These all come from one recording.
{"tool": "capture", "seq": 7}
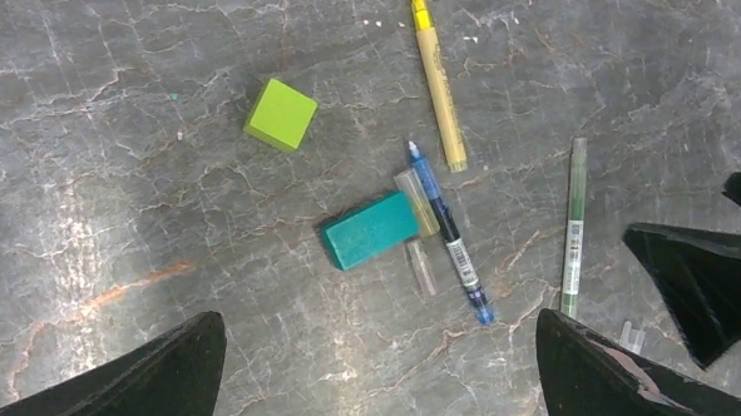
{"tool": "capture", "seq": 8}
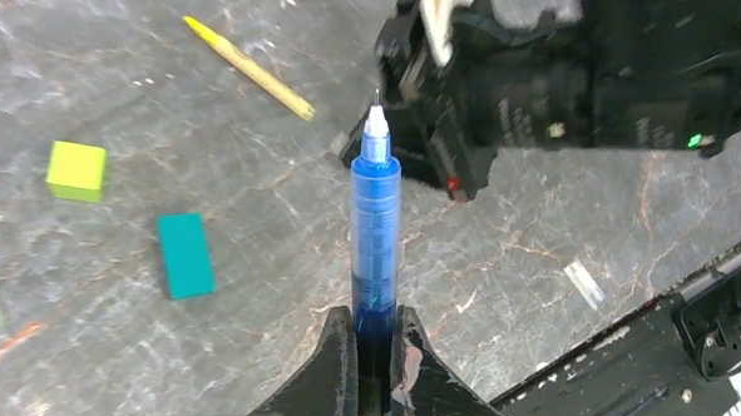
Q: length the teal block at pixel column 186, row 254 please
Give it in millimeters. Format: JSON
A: {"value_mm": 50}
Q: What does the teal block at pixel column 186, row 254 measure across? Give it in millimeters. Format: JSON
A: {"value_mm": 26}
